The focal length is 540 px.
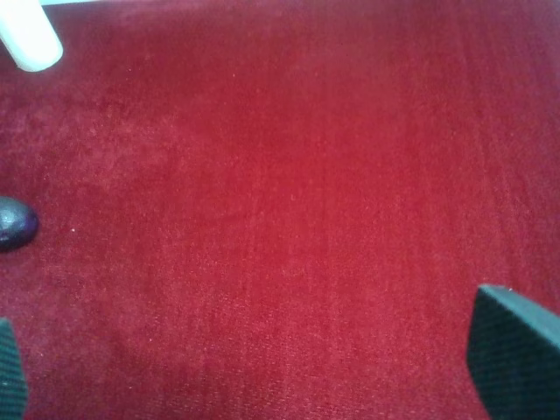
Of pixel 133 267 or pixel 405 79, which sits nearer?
pixel 133 267

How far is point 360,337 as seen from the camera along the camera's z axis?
377 mm

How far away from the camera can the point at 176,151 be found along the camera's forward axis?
0.479m

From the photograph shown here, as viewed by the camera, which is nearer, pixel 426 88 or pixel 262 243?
pixel 262 243

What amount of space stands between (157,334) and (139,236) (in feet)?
0.285

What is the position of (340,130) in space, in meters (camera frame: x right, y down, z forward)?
(0.050, -0.081, 0.482)

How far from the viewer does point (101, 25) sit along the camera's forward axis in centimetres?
58.2

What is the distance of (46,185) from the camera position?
0.465 metres

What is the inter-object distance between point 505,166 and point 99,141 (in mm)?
355

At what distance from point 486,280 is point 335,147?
16.8cm

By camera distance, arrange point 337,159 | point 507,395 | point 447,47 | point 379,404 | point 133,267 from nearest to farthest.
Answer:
1. point 507,395
2. point 379,404
3. point 133,267
4. point 337,159
5. point 447,47

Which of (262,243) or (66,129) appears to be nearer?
(262,243)

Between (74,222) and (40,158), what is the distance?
8.3 cm

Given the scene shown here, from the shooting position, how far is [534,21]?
548mm

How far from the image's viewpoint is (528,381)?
0.098 meters

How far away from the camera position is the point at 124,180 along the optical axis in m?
0.464

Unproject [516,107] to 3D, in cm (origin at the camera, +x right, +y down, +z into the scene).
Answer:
(20.8, -10.2, 48.6)

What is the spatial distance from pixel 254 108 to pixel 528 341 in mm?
432

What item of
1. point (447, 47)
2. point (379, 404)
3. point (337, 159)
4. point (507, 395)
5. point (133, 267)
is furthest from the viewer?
point (447, 47)

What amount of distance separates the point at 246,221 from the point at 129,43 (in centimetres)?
26.1

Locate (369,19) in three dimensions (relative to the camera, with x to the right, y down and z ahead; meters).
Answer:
(0.088, -0.210, 0.563)

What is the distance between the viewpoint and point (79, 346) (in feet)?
1.263

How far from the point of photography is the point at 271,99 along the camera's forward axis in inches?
20.01
